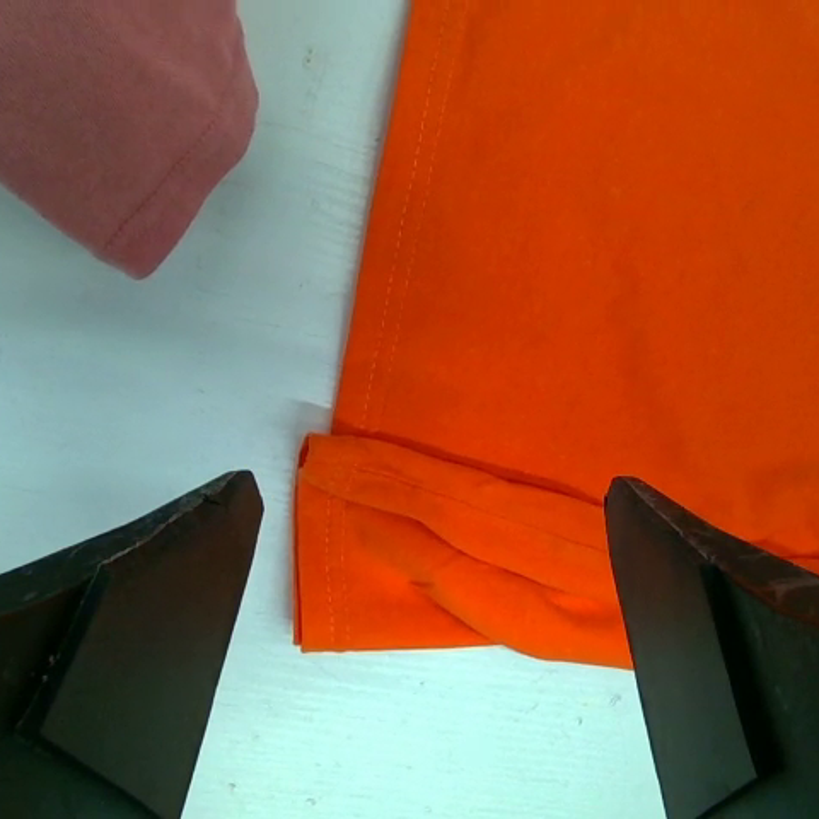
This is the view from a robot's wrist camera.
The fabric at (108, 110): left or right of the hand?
left

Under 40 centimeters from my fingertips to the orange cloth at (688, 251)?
yes

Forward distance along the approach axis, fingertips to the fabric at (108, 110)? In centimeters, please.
6.5 centimeters

